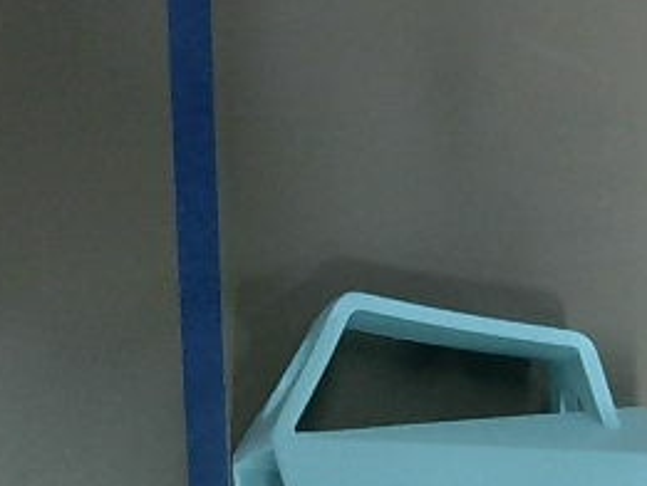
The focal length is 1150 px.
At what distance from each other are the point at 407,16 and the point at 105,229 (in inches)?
3.51

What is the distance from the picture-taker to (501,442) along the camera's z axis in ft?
0.845

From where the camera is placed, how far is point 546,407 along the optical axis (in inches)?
12.13

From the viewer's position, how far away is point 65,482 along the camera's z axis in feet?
0.914

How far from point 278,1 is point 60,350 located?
0.097 metres

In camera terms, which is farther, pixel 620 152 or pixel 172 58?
pixel 620 152

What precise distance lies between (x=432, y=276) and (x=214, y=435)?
68 millimetres

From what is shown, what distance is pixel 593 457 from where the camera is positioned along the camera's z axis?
25.7 centimetres

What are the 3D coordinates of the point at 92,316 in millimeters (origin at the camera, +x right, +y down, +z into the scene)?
(-54, 17, 274)

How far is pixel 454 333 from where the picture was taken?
281 millimetres

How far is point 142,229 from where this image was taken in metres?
0.274

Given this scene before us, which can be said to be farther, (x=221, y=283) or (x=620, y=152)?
(x=620, y=152)

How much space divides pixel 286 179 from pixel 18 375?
0.256 feet

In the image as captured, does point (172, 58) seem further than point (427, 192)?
No

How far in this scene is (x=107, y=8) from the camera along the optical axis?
0.867 feet

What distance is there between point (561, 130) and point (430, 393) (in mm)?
77

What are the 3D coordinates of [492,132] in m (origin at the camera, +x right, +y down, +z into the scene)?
(0.043, -0.028, 0.292)

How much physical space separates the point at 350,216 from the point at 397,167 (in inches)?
0.68

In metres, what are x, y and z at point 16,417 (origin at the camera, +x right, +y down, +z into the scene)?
(-0.072, 0.041, 0.273)

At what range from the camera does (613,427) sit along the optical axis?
0.898 ft

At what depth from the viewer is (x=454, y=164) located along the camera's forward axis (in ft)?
0.954
